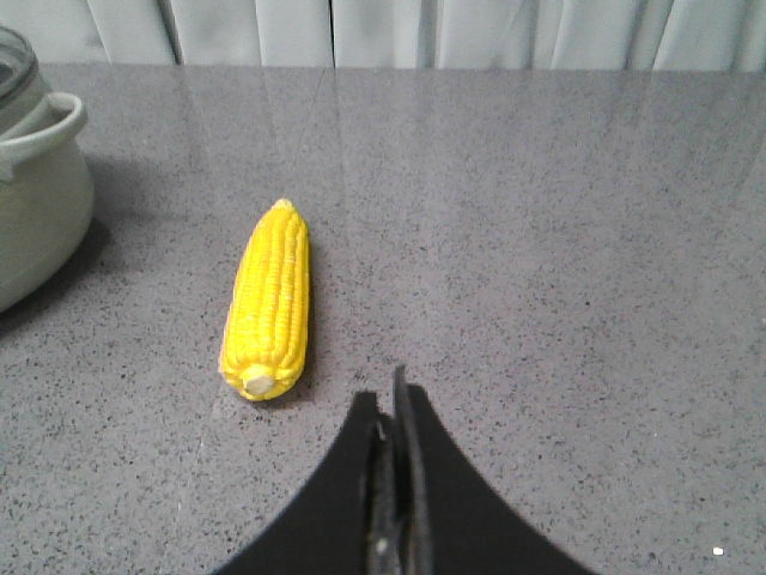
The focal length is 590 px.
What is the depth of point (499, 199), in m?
0.510
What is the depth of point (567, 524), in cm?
29.3
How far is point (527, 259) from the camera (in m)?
0.448
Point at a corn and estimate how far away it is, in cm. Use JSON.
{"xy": [267, 324], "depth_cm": 33.1}
